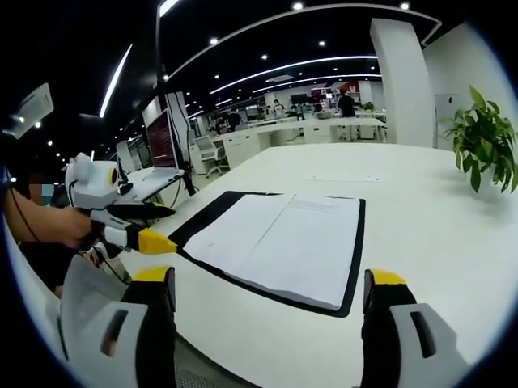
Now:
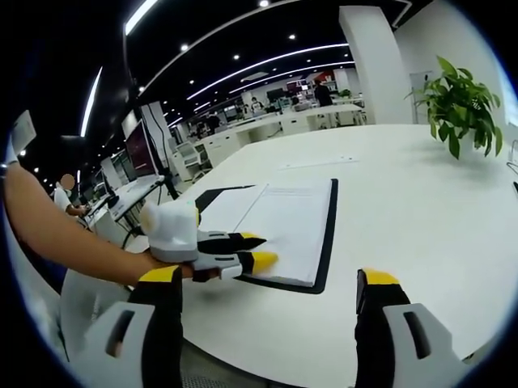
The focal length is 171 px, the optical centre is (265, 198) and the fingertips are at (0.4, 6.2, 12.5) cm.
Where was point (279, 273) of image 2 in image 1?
[304, 293]
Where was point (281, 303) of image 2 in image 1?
[304, 323]
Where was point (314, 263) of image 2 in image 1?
[341, 288]
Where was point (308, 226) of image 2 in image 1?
[337, 247]
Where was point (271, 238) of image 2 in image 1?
[297, 255]
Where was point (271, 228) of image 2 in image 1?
[298, 243]
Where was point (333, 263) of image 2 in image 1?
[358, 289]
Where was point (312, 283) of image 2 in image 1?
[338, 307]
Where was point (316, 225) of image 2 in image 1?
[345, 246]
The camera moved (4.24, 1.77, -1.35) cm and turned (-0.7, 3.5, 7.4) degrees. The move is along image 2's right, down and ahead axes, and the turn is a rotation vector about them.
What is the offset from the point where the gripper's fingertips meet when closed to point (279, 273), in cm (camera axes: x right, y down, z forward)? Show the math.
Match in image 1: (304, 293)
Lens distortion: too large to triangulate
Estimated depth ≈ 23.1 cm
Right of the camera ≈ 2.0 cm
Down from the camera ≈ 11.0 cm
From the fingertips = (right, down, depth) − fingertips = (2.0, 11.0, 23.1) − (0.4, 6.2, 12.5) = (1.6, 4.8, 10.6) cm
Between the fingers? no
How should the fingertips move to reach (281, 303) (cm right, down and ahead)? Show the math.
Match in image 1: (304, 323)
Lens distortion: too large to triangulate
Estimated depth ≈ 19.9 cm
Right of the camera ≈ 2.1 cm
Down from the camera ≈ 14.2 cm
From the fingertips = (right, down, depth) − fingertips = (2.1, 14.2, 19.9) − (0.4, 6.2, 12.5) = (1.7, 8.0, 7.4) cm
Between the fingers? no
